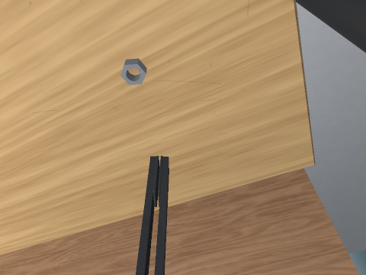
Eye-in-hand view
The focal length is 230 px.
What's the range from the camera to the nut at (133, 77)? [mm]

169 mm

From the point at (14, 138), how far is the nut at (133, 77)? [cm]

13.5 cm

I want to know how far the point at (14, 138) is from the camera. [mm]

213 mm

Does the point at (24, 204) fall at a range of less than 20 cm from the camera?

no

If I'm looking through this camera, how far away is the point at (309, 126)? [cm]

21.9 cm

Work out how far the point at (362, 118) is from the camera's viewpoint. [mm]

1478 mm

